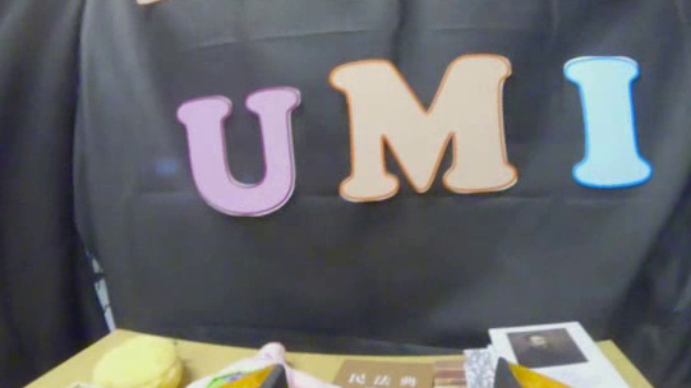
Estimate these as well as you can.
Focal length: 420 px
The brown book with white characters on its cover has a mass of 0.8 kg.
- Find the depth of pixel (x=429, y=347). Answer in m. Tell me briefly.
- Around 0.875 meters.
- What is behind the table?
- A dark cloth backdrop hangs behind the table.
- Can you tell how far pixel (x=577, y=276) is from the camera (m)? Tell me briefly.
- 0.773 meters or so.
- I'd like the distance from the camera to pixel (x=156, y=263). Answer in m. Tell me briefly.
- Maybe 1.023 meters.
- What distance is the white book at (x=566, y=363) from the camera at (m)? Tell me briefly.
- It's roughly 0.489 meters from the lens.
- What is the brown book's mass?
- 0.8 kg
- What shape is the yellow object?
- It is rounded, like a soft, puffy bun.
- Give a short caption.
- Colorful letters above a cluttered tabletop
